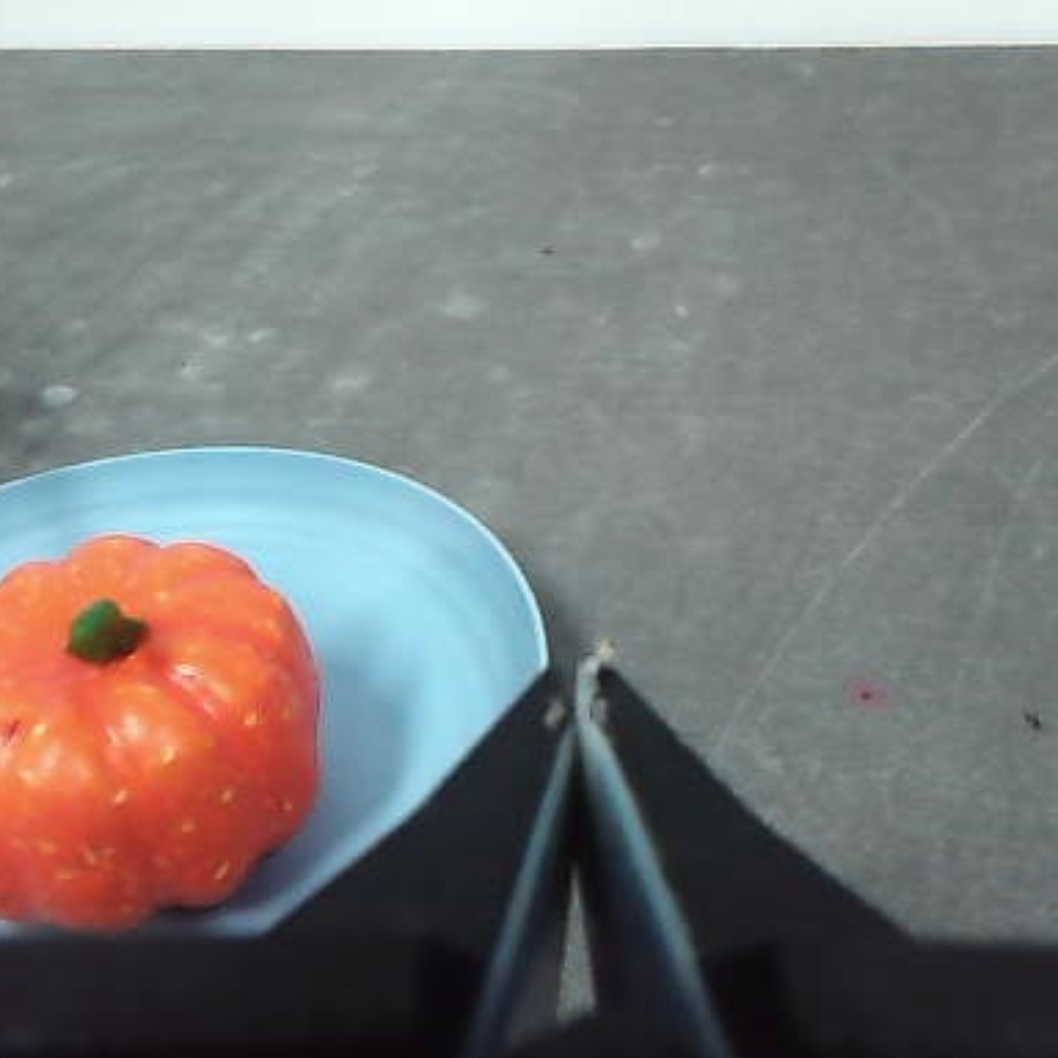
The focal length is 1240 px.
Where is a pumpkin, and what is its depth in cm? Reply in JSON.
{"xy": [103, 728], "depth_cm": 22.0}
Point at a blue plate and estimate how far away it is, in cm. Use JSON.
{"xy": [378, 560], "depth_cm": 33.0}
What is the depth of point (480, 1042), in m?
0.074
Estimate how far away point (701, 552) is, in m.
0.340
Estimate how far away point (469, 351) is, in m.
0.441
